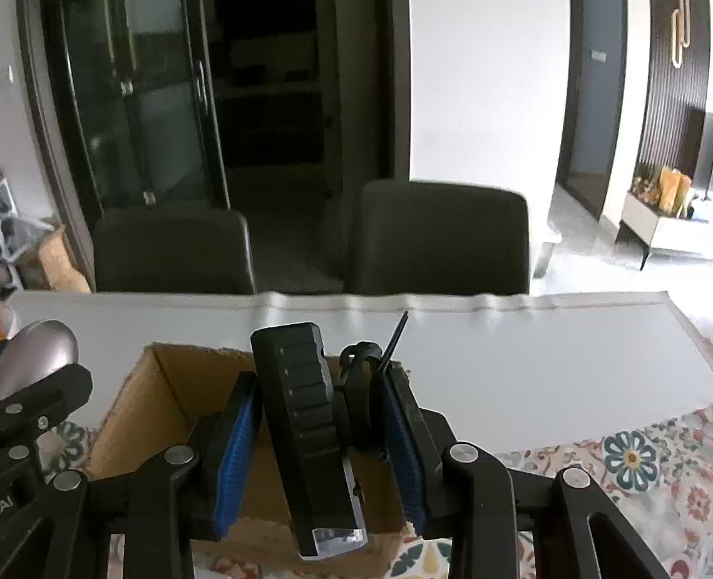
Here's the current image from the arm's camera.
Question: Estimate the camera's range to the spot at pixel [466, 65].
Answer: 43.8 inches

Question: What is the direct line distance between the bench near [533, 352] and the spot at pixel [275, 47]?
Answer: 110.8 inches

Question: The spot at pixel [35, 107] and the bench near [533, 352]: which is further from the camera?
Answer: The spot at pixel [35, 107]

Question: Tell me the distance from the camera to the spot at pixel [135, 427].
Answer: 11.1 inches

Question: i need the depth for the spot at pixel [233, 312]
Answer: 23.7 inches

